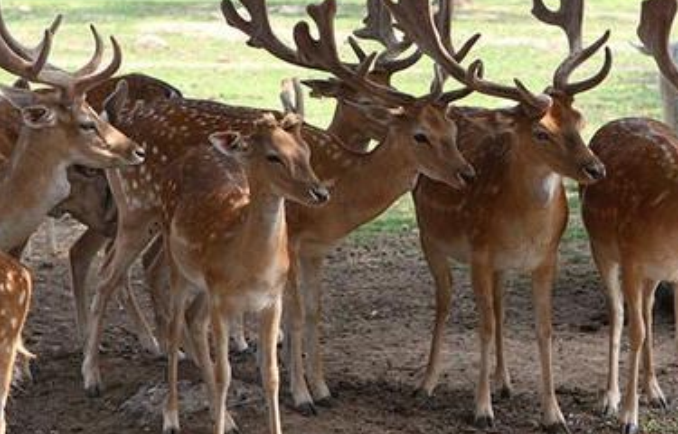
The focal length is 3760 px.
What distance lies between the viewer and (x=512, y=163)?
54.2ft

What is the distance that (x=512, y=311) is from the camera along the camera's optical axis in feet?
65.9

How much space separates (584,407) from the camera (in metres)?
17.0

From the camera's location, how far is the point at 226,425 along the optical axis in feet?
52.2

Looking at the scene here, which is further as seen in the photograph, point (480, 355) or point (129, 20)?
point (129, 20)

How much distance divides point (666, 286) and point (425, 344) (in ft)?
5.81

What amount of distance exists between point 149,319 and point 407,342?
70.2 inches

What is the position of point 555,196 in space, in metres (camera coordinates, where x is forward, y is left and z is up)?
(16.45, -0.95, 0.09)

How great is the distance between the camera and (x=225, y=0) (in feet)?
59.0

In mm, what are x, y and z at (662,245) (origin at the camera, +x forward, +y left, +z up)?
(16169, -1394, -121)

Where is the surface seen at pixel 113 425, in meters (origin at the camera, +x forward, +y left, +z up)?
(16.32, 0.98, -0.91)

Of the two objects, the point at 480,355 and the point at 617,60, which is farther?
the point at 617,60

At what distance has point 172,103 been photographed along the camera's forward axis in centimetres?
1816

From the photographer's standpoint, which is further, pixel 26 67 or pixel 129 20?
pixel 129 20

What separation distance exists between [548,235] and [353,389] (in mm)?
1425

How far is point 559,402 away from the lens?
17.1 m

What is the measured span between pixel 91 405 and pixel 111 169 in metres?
1.11

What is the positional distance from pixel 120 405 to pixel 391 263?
5.67 m

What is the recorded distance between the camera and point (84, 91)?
15.9 m

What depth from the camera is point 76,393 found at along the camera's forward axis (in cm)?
1724

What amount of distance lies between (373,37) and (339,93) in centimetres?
376

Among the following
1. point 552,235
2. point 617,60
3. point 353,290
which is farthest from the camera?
point 617,60

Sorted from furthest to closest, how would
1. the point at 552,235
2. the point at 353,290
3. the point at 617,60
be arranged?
the point at 617,60 → the point at 353,290 → the point at 552,235
